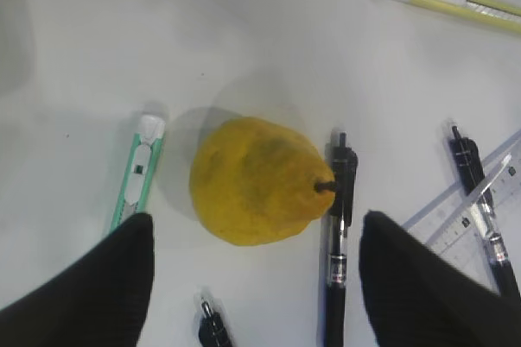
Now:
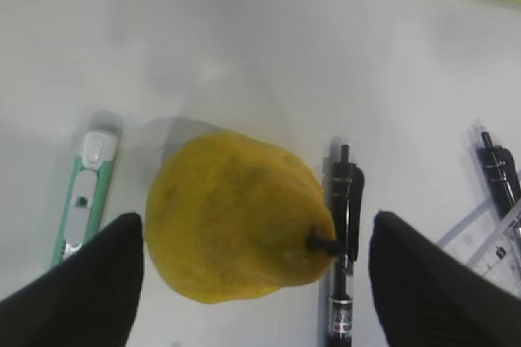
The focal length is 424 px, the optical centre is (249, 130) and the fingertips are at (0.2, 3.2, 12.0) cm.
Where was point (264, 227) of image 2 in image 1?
[283, 177]
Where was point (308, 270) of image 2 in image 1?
[315, 207]
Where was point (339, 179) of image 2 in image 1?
[337, 160]
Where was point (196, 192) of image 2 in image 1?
[232, 157]
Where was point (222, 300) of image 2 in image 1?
[250, 242]
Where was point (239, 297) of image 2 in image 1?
[263, 239]
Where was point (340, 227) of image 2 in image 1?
[337, 198]
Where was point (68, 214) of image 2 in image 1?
[128, 179]
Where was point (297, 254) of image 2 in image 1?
[308, 194]
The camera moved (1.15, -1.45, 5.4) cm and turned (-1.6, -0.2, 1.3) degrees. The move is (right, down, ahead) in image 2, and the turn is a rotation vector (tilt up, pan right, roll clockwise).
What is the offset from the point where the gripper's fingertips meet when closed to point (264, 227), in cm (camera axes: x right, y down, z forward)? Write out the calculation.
Same point in image 1: (283, 177)
Lens distortion: small
Corrected for the turn = (283, 177) rotated by (1.6, 0.2, -1.3) degrees = (285, 164)
Parallax in y = 164 − 227 = -63 px
Pixels from centre = 164 − 130 = 34 px
Depth = (focal length × move down − pixels from centre × move ahead) / parallax = (424 × (-1.45) − 34 × 5.4) / (-63) = (-614.8 − 183.6) / (-63) = -798.4 / (-63) = 12.7 cm
Right of the camera = (x − centre x) × depth / focal length = (264 − 249) × 12.7 / 424 = 0.4 cm
Down from the camera = (y − centre y) × depth / focal length = (227 − 130) × 12.7 / 424 = 2.9 cm
From the fingertips = (right, down, depth) − fingertips = (0.4, 2.9, 12.7) − (0.2, 3.2, 12.0) = (0.2, -0.3, 0.7) cm
Would closing now pinch that exact spot? maybe
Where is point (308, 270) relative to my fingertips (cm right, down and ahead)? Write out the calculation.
Same point in image 1: (315, 207)
Lens distortion: small
Corrected for the turn = (315, 207) rotated by (1.6, 0.2, -1.3) degrees = (318, 193)
Parallax in y = 193 − 270 = -77 px
Pixels from centre = 193 − 130 = 63 px
Depth = (focal length × move down − pixels from centre × move ahead) / parallax = (424 × (-1.45) − 63 × 5.4) / (-77) = (-614.8 − 340.2) / (-77) = -955 / (-77) = 12.4 cm
Right of the camera = (x − centre x) × depth / focal length = (308 − 249) × 12.4 / 424 = 1.7 cm
Down from the camera = (y − centre y) × depth / focal length = (270 − 130) × 12.4 / 424 = 4.1 cm
From the fingertips = (right, down, depth) − fingertips = (1.7, 4.1, 12.4) − (0.2, 3.2, 12.0) = (1.5, 0.9, 0.4) cm
Would closing now pinch that exact spot? yes
